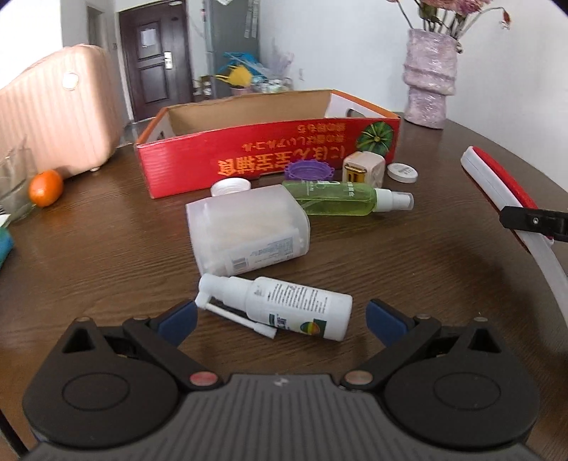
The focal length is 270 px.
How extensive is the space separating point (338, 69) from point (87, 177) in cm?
131.3

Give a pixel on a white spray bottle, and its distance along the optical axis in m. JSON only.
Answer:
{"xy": [284, 307], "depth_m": 0.145}

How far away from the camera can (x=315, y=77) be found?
1.466 m

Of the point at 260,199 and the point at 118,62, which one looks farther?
the point at 118,62

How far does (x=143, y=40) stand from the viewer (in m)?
2.988

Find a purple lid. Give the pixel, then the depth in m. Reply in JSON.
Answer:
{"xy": [308, 170], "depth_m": 0.284}

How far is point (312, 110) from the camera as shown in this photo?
1.602 feet

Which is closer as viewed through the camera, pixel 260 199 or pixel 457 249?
pixel 260 199

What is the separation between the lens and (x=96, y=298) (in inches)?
6.99

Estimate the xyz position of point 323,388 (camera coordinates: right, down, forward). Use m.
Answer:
(0.010, 0.036, 0.056)

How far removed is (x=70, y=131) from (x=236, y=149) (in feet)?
1.039

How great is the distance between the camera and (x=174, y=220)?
25.6 cm

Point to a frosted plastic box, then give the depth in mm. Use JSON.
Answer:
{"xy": [244, 230], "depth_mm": 170}

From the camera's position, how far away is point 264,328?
0.155 m

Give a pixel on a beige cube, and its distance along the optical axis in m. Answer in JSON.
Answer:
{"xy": [364, 170], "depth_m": 0.251}

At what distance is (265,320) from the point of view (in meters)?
0.152

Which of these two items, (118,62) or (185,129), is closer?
(185,129)

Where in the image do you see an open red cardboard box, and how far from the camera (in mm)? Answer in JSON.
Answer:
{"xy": [270, 155], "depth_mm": 295}

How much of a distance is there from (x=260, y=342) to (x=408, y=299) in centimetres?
10.9

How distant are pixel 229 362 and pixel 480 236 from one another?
26.5 centimetres

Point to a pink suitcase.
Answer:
[53,116]

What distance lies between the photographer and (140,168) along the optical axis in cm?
36.6

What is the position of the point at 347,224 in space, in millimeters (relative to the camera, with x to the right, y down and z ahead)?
(60, -11, 243)
